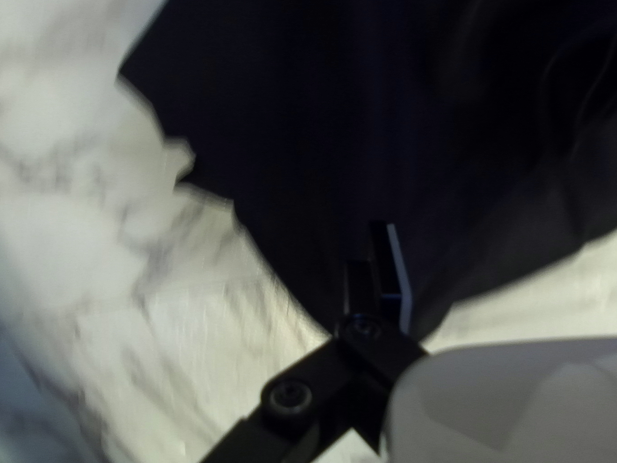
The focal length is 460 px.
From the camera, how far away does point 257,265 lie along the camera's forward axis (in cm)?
32.6

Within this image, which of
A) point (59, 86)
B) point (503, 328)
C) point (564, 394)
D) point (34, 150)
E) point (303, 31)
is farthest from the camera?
point (34, 150)

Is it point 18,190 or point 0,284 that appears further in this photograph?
point 0,284

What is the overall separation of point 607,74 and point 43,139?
0.35 metres

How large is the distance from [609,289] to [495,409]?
0.778 feet

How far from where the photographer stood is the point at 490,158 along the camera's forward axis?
21.8 cm

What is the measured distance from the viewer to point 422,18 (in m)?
0.21

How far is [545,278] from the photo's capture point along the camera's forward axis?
10.36 inches

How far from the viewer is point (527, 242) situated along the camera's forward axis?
0.23m

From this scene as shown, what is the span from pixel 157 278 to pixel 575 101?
0.978 ft

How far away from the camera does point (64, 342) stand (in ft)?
1.41

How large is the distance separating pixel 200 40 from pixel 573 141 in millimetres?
186

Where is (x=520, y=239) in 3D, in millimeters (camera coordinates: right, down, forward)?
(108, 4, 230)

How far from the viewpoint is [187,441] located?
0.43 metres

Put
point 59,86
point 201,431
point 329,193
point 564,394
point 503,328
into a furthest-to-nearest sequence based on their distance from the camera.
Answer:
point 201,431 > point 59,86 > point 503,328 > point 329,193 > point 564,394

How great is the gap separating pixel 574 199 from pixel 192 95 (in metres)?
0.20

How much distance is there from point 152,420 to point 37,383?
13.1cm

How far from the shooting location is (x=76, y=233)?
369 millimetres

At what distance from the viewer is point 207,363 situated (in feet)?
1.25

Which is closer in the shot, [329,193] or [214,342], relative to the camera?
[329,193]

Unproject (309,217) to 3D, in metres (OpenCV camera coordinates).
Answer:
(0.001, -0.008, 0.254)

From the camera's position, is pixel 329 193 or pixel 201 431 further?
pixel 201 431

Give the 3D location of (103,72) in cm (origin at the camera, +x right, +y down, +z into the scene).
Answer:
(-13.1, -10.1, 30.5)
